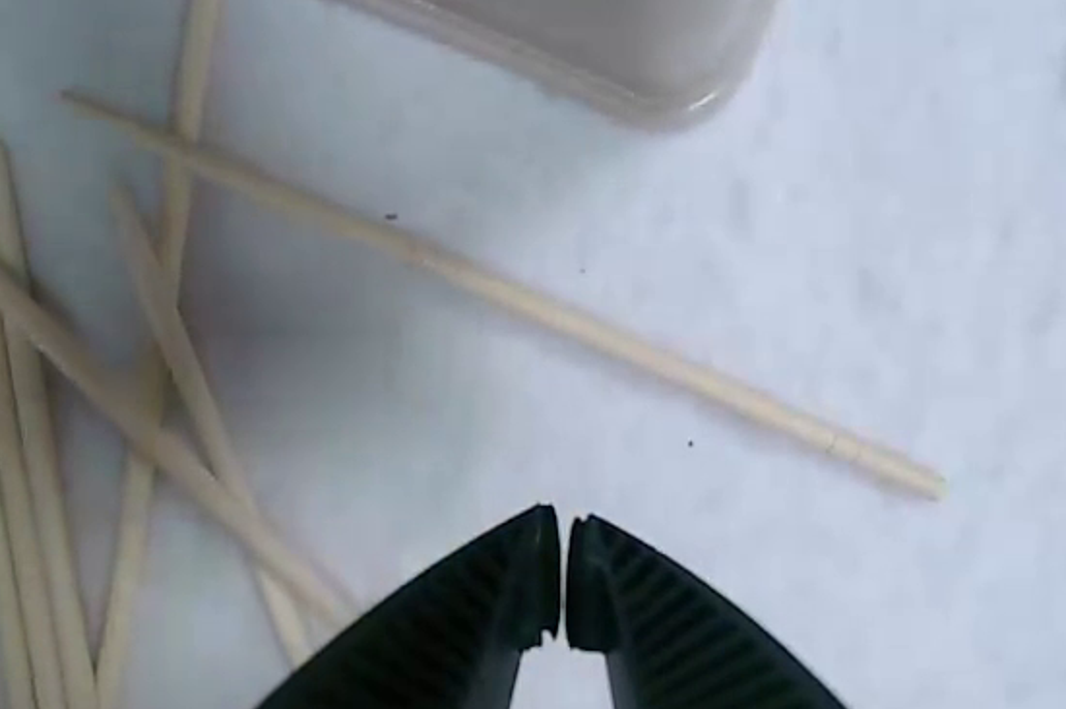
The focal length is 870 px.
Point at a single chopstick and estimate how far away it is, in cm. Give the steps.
Location: (504, 295)
Endpoints: (65, 96), (946, 491)
Apparent size = √((946 - 65)² + (491 - 96)²) = 965 px
True size ≈ 20.0 cm
Depth = focal length × true size / apparent size = 870 × 20.0 / 965 = 18.0 cm
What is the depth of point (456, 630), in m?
0.105
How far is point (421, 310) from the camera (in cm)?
18.1
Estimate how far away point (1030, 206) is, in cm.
17.5
